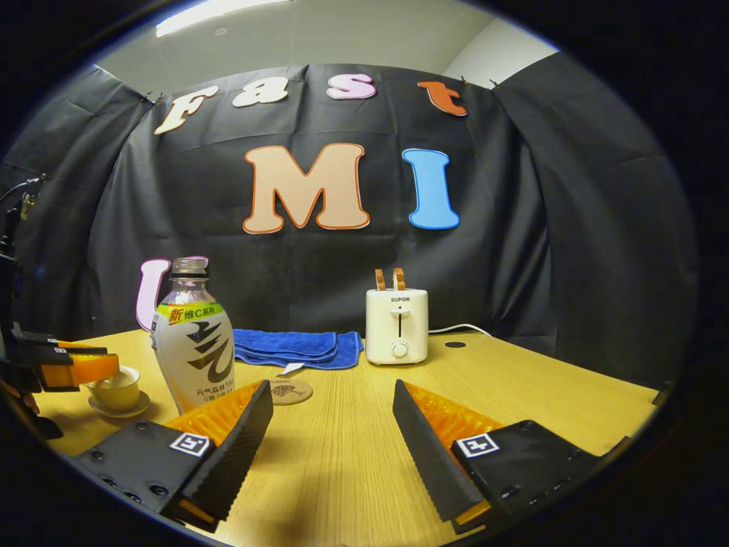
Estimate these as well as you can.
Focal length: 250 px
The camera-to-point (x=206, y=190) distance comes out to 24.5 inches.
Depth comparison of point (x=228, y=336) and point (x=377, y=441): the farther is point (x=377, y=441).
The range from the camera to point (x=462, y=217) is 25.7 inches.
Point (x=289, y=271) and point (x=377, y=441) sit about 22.0 inches from each other.
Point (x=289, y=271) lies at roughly 26.1 inches from the camera.
